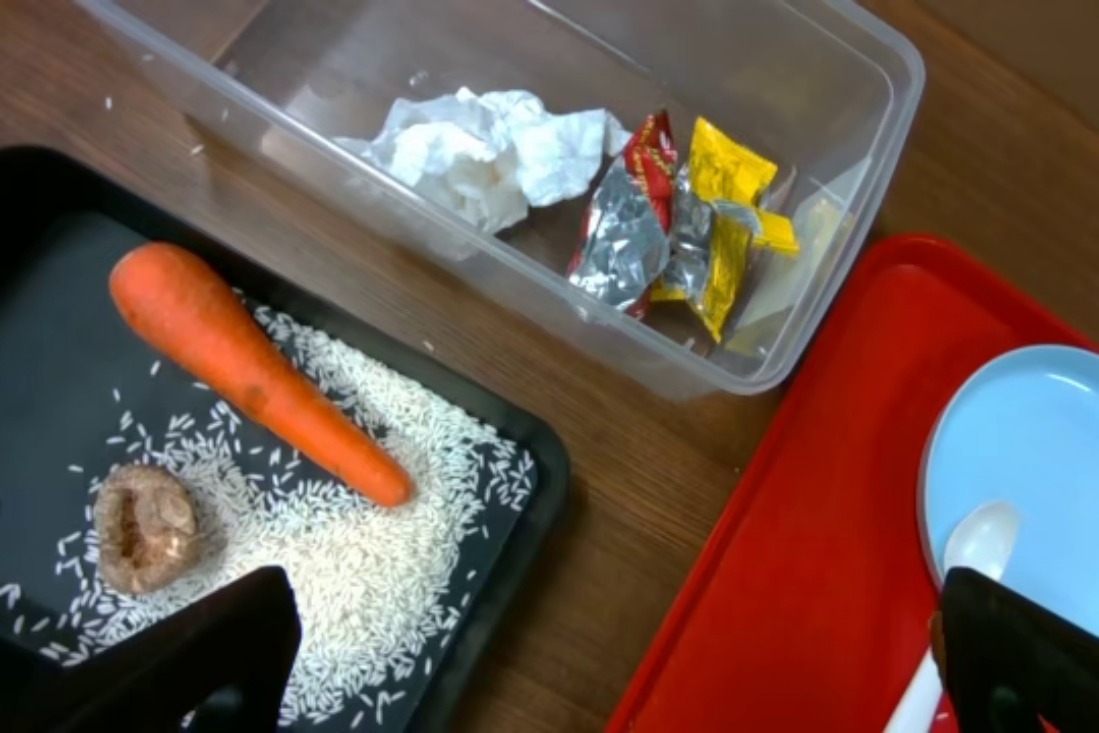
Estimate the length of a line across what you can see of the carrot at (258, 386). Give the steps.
Actual span ~ 13.8 cm
Edges: (127, 255), (370, 498)
Apparent span = sqrt((370 - 127)**2 + (498 - 255)**2) = 344 px
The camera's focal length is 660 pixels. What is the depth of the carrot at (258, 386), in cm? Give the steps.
Depth = focal length * actual span / apparent span = 660 * 13.8 / 344 = 26.5 cm
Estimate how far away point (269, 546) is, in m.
0.282
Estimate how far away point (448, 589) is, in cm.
29.3
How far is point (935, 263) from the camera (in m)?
0.378
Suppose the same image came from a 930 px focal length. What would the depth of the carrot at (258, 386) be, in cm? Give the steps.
Depth = focal length * actual span / apparent span = 930 * 13.8 / 344 = 37.3 cm
